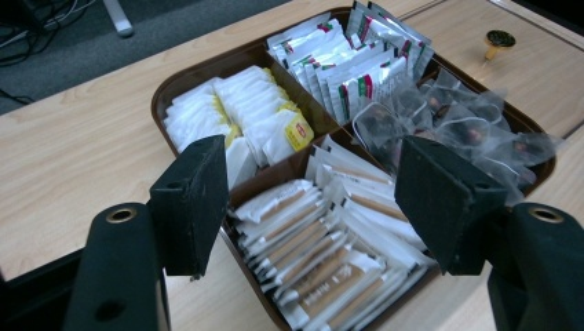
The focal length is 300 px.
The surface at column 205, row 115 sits 27.3 centimetres from the camera.
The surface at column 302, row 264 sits 19.0 centimetres from the camera.
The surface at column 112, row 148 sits 30.2 centimetres from the camera.
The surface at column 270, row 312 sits 19.1 centimetres from the camera.
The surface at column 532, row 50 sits 38.4 centimetres from the camera.
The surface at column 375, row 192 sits 21.7 centimetres from the camera.
